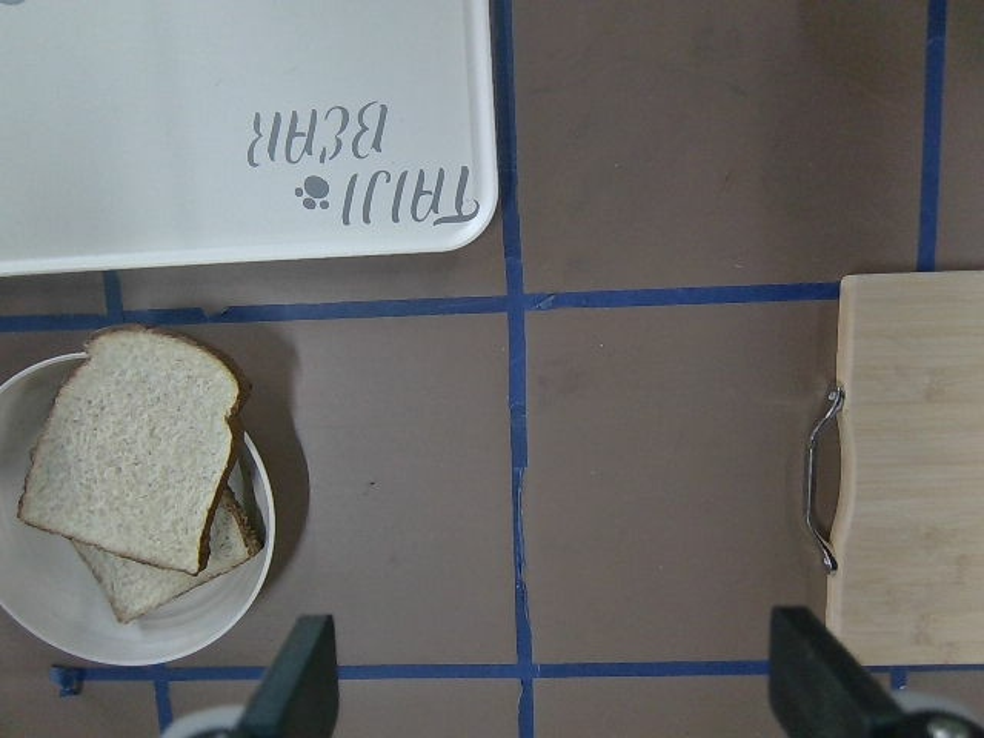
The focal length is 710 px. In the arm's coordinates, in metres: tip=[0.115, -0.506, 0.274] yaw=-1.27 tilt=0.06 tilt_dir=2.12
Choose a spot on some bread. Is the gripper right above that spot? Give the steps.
Bread: at (136, 445)
Going straight down, the gripper lands at: (541, 415)
Offset right in the picture: about -0.229 m
Offset up in the picture: about -0.007 m
Picture right, in the arm's axes = (cos(yaw), sin(yaw)) = (cos(-1.27), sin(-1.27)) = (0.296, -0.955)
Picture up, in the arm's axes = (-sin(yaw), cos(yaw)) = (0.955, 0.296)
Move = offset right * picture right + offset up * picture up = -0.229 * (0.296, -0.955) + (-0.007) * (0.955, 0.296) = (-0.074, 0.217) m
New position = tip + move = (0.115, -0.506) + (-0.074, 0.217) = (0.041, -0.289) m
Distance to move = sqrt((-0.074)^2 + 0.217^2) = 0.229 m
Lined up (within 0.02 m)? 0.229 >= 0.02, so no
